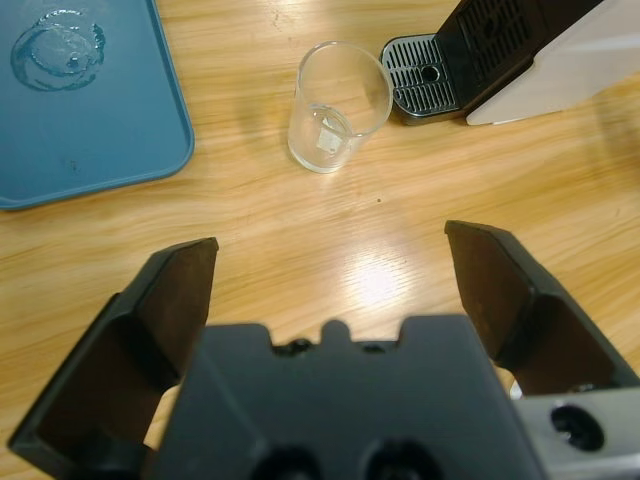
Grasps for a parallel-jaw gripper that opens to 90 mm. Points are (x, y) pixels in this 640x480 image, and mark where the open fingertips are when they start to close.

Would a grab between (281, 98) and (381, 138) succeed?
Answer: Yes

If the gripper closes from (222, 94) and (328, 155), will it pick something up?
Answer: No

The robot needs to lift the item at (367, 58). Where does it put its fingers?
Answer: [[289, 72], [385, 132]]

